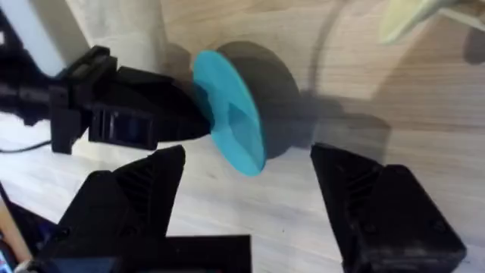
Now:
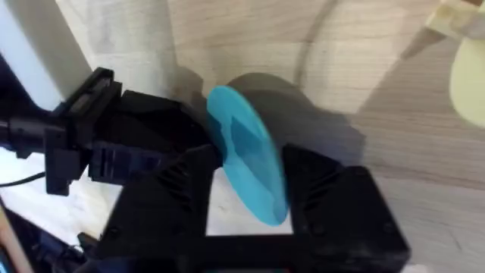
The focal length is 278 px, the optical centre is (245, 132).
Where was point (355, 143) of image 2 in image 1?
[325, 100]
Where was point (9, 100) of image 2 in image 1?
[16, 69]
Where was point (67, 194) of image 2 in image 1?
[69, 153]
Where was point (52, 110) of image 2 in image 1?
[55, 75]
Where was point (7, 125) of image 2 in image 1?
[17, 93]
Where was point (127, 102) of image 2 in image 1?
[123, 75]
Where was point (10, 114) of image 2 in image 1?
[19, 82]
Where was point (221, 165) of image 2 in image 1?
[209, 132]
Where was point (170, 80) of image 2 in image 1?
[161, 56]
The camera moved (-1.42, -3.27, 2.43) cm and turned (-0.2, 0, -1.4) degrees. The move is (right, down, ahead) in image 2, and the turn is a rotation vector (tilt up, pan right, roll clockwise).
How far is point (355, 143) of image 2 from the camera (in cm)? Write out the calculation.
Match in image 1: (325, 100)
Lens distortion: small
Without the rotation = (325, 100) rotated by (0.2, 0, 1.4) degrees = (326, 101)
Parallax in y = 101 - 143 = -42 px
Pixels from centre = 101 - 132 = -31 px
Depth = (focal length · move down - pixels from centre · move ahead) / parallax = (278 · (-3.27) - (-31) · 2.43) / (-42) = (-909.06 - (-75.33)) / (-42) = -833.73 / (-42) = 19.9 cm
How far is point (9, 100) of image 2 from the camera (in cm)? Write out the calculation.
Match in image 1: (16, 69)
Lens distortion: small
Without the rotation = (16, 69) rotated by (0.2, 0, 1.4) degrees = (17, 62)
Parallax in y = 62 - 100 = -38 px
Pixels from centre = 62 - 132 = -70 px
Depth = (focal length · move down - pixels from centre · move ahead) / parallax = (278 · (-3.27) - (-70) · 2.43) / (-38) = (-909.06 - (-170.1)) / (-38) = -738.96 / (-38) = 19.4 cm
